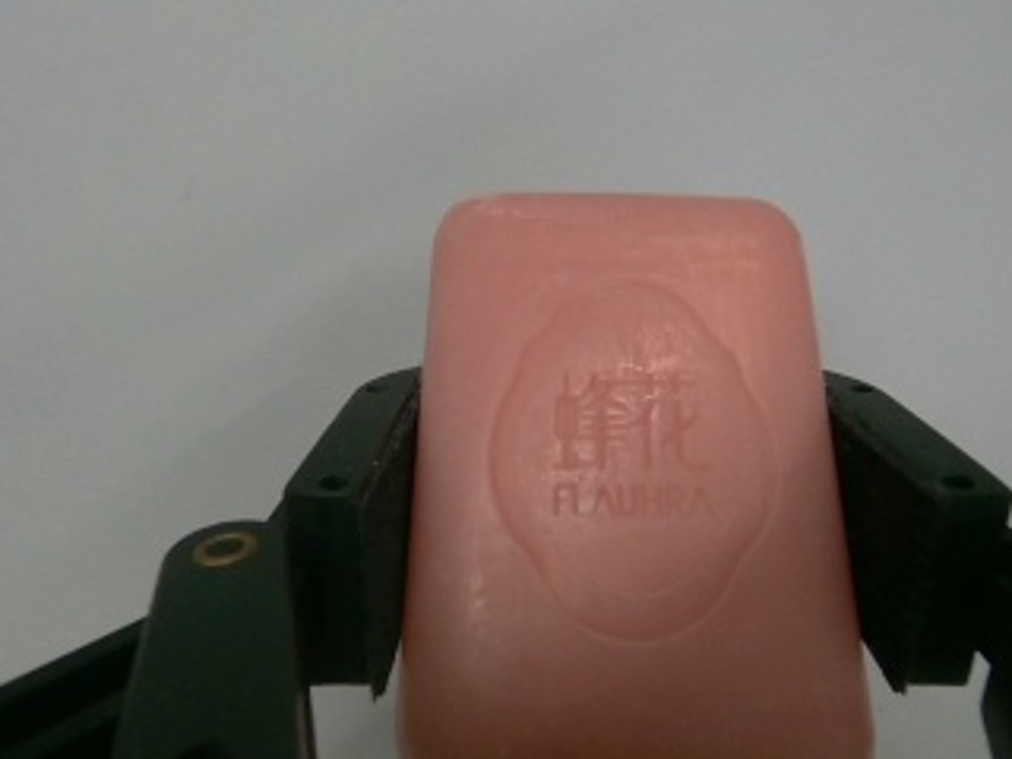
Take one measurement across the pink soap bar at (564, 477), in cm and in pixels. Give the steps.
Actual size ≈ 4.4 cm
Opposite edges: (419, 477), (833, 477)
Size in pixels = 833 − 419 = 414 px
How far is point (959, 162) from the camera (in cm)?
16.3
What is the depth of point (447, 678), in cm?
6.6
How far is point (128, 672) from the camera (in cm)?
6.2
